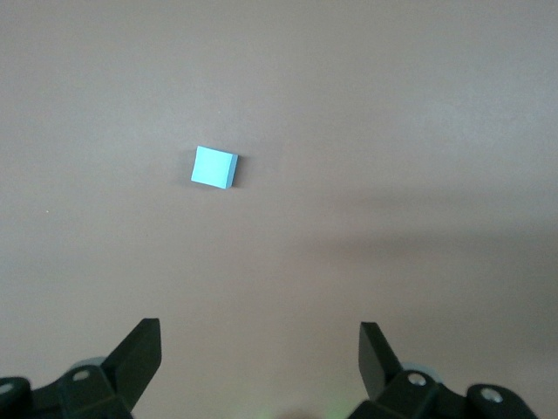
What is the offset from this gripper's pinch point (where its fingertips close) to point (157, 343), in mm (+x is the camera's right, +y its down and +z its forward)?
(-44, -5, -18)

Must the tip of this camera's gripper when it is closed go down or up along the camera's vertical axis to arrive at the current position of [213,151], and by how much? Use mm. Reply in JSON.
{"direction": "up", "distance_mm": 164}

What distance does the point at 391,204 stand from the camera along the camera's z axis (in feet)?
2.055

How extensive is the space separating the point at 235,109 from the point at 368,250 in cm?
35.7

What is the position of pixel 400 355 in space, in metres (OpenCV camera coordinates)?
(0.237, 0.283, 0.668)

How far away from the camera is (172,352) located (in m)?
0.681

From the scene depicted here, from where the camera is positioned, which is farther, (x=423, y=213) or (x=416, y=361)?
(x=416, y=361)

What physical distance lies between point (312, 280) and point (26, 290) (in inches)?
22.43

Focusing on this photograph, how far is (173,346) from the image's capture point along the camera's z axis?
68.0 centimetres

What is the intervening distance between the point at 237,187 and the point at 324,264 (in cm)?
22.0

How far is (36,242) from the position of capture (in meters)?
0.654

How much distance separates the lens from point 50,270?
0.662 meters

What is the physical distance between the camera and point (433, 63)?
1.931 feet

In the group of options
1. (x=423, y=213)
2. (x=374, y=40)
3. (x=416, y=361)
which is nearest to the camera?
(x=374, y=40)

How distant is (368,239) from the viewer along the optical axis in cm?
63.7

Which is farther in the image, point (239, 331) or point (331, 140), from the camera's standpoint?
point (239, 331)

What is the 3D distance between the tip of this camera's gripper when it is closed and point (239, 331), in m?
0.540

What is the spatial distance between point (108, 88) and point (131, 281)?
1.196ft

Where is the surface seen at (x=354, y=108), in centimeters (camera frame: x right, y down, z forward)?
(13.0, -18.7, 60.3)

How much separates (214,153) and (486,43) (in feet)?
1.658

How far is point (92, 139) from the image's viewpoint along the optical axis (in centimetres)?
62.3

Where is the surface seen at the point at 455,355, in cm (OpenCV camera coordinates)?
(34.5, 28.3, 66.5)

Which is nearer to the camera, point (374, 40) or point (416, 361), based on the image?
point (374, 40)

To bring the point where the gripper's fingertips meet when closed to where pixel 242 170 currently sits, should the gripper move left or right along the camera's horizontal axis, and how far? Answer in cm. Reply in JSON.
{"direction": "left", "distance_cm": 6.2}

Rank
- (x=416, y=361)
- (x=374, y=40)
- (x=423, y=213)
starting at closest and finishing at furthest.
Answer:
(x=374, y=40) < (x=423, y=213) < (x=416, y=361)

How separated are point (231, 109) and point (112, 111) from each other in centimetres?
21.8

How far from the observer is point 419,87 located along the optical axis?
59.5 centimetres
